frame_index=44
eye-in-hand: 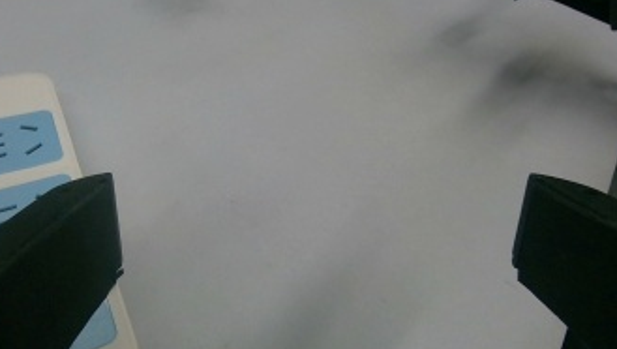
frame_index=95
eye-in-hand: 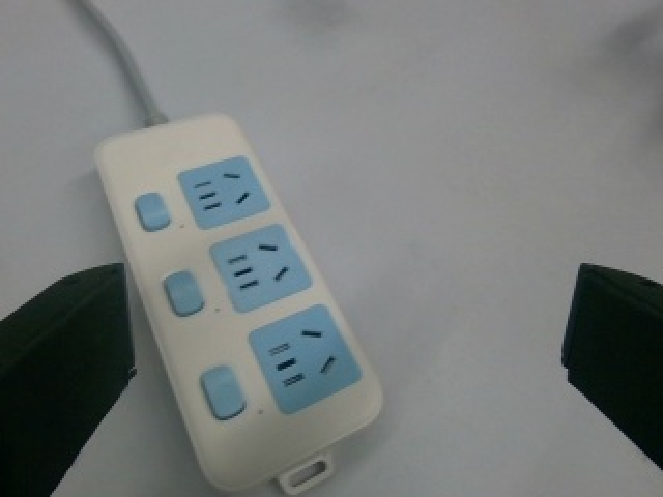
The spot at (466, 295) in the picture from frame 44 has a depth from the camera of 8.5 inches.
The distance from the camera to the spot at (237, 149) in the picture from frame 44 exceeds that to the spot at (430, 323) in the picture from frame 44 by 1.6 inches.
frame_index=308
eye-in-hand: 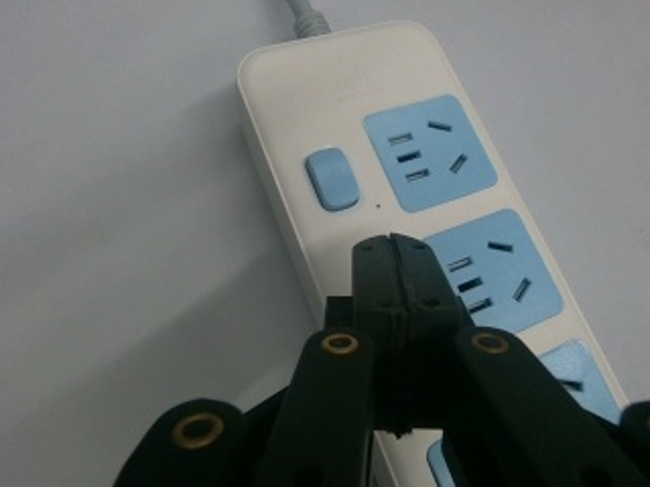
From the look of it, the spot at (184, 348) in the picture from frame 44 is 6.6 inches from the camera.
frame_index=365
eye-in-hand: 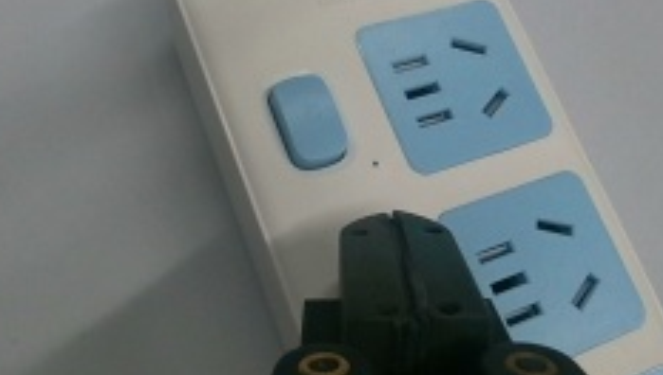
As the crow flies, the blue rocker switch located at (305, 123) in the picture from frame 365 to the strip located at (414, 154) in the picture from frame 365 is 0.9 inches.
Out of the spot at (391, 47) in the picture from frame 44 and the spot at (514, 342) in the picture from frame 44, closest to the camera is the spot at (514, 342) in the picture from frame 44.
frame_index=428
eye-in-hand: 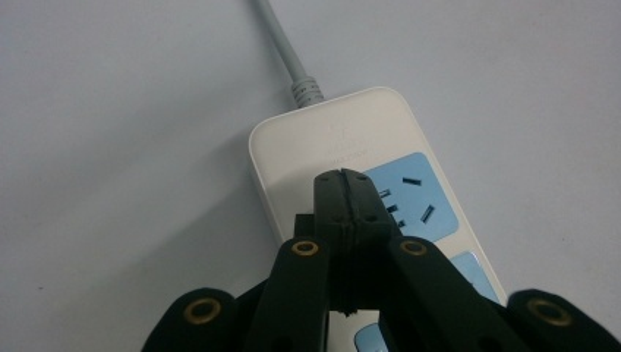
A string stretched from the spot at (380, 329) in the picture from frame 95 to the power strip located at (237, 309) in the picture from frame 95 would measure 2.9 inches.
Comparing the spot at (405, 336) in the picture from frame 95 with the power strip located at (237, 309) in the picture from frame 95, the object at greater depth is the spot at (405, 336) in the picture from frame 95.
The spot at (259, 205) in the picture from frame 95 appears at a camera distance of 8.1 inches.
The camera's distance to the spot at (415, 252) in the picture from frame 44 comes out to 8.9 inches.
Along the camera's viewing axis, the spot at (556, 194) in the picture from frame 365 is 5.0 inches out.
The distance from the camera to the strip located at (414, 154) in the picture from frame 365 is 4.8 inches.
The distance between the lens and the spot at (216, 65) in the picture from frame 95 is 11.5 inches.
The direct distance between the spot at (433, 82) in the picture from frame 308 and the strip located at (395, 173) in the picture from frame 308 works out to 1.5 inches.
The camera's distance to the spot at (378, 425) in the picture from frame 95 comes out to 7.8 inches.
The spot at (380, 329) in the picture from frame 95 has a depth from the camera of 8.7 inches.
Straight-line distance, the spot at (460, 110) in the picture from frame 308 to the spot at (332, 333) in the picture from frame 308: 3.9 inches.
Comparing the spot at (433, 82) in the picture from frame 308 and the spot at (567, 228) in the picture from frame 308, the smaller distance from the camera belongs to the spot at (433, 82) in the picture from frame 308.
